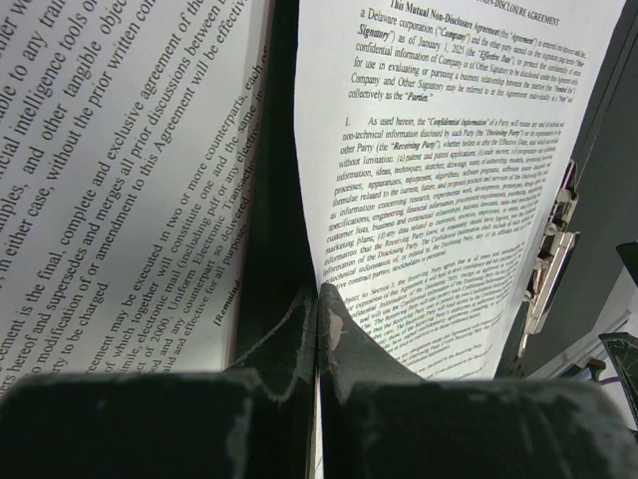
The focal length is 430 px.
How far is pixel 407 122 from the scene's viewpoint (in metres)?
0.15

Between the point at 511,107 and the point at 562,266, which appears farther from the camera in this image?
the point at 562,266

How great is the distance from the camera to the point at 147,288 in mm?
113

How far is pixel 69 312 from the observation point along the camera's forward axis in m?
0.10

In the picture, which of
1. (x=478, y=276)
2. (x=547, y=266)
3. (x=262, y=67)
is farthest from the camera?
(x=547, y=266)

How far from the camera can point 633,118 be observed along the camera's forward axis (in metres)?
0.30

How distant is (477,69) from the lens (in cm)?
16.5

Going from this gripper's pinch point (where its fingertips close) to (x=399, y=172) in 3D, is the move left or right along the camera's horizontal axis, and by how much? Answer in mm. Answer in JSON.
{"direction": "right", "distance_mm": 30}

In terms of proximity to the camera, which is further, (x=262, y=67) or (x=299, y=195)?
(x=299, y=195)

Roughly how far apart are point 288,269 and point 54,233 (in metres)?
0.07

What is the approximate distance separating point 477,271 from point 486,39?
118 mm

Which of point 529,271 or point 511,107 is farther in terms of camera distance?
point 529,271

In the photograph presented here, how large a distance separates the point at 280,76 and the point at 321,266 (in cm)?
6.6

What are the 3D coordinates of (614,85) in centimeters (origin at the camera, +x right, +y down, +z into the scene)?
(18.2, -9.5, 26.0)

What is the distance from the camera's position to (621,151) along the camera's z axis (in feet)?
1.02

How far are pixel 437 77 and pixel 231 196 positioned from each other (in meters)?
0.09

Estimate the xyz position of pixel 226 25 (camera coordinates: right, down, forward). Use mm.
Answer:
(-21, -49, 99)

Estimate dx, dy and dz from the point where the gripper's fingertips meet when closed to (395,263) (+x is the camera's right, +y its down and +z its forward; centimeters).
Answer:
(3.2, -0.9, 3.0)

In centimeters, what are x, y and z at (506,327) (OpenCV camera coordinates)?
(12.9, 6.0, 29.2)

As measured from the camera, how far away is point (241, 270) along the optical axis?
130 mm

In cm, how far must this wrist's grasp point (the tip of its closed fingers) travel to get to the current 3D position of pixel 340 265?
1.5

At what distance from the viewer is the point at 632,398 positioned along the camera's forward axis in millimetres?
247

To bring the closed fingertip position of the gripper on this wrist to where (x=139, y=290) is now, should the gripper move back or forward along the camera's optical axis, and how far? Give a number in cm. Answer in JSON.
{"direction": "back", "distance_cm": 3.8}

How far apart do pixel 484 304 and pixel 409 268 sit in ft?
0.30

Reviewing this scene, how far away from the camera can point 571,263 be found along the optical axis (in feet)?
1.11

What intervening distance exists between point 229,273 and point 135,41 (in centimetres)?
6.5

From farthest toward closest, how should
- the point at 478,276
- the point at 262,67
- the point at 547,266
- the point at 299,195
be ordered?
the point at 547,266 > the point at 478,276 > the point at 299,195 > the point at 262,67
